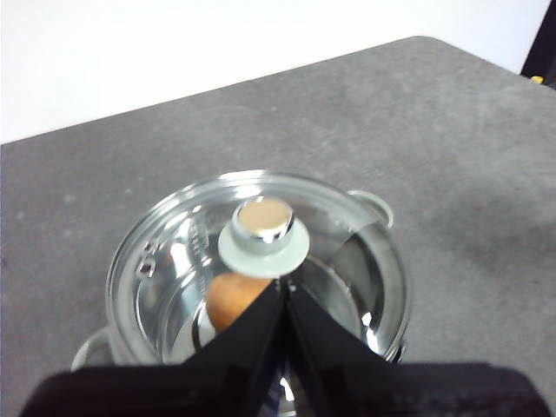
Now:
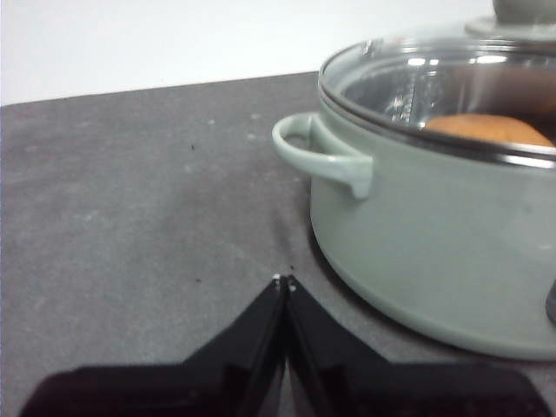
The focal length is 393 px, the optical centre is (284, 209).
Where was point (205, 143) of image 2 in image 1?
[19, 256]
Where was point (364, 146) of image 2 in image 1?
hidden
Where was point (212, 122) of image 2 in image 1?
[23, 217]
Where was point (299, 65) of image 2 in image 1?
[112, 110]
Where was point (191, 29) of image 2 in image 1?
out of view
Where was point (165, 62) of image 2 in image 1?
out of view
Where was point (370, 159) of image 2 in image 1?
hidden
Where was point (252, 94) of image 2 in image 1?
[64, 162]
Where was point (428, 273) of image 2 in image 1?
out of view
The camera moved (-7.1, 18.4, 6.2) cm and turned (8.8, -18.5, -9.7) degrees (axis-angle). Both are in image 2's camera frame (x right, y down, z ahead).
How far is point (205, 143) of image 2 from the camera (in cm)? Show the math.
Same point in image 1: (19, 256)
Lens distortion: small
With the camera's turn undone = (19, 256) rotated by (-8.8, 18.5, 9.7) degrees = (163, 277)
Parallax in y = 277 − 143 = 134 px
Pixels from centre = 277 − 209 = 68 px
Depth = (focal length × move down − pixels from centre × move ahead) / parallax = (393 × 18.4 − 68 × 6.2) / 134 = (7231.2 − 421.6) / 134 = 6809.6 / 134 = 50.8 cm
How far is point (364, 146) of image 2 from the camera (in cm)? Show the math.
Same point in image 1: hidden, so can't triangulate
Estimated depth ≈ 20.2 cm
